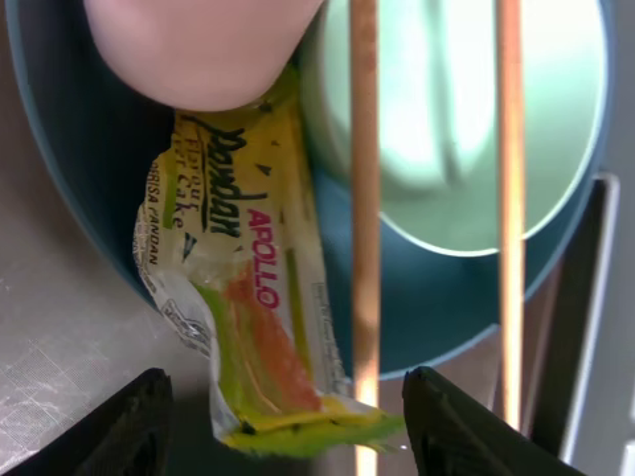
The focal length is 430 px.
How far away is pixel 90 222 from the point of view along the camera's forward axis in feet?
0.33

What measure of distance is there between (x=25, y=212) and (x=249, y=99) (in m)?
0.08

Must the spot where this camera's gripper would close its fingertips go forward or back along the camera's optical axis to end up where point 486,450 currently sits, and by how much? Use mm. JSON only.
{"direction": "back", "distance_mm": 33}

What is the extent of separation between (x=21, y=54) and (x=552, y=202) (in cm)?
16.8

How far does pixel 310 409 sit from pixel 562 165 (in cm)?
13.1

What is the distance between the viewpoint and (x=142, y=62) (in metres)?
0.11

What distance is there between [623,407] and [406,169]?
0.472 feet

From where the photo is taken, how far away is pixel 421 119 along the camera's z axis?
18.8cm

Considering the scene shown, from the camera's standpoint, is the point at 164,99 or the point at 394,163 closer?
the point at 164,99

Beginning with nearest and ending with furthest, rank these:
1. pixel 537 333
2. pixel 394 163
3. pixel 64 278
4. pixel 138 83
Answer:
pixel 138 83
pixel 64 278
pixel 394 163
pixel 537 333

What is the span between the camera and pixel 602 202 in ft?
0.69

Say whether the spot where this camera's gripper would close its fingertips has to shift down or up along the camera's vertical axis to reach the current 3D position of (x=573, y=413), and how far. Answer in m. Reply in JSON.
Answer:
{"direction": "down", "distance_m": 0.050}

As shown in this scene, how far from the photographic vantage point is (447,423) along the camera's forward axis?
74 mm

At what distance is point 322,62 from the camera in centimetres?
11.8

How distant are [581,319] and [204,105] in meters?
0.20

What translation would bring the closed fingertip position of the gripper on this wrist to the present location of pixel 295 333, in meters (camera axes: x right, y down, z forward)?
(0.002, -0.007, 0.025)

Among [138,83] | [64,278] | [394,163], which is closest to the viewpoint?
[138,83]

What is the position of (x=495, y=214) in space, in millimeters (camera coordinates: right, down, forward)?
(64, -8, 160)

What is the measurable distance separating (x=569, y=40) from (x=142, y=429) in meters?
0.19

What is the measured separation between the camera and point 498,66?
0.454 ft

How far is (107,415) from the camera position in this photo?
6.7 centimetres

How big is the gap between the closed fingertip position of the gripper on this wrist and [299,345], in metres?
0.02

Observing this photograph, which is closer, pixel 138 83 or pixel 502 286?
pixel 138 83

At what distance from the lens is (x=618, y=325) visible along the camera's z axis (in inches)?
8.02

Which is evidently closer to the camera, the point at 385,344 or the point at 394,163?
the point at 385,344

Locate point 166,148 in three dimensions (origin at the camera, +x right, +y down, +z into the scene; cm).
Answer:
(-4.9, -2.9, 13.5)

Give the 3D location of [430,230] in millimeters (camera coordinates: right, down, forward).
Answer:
(39, -3, 153)
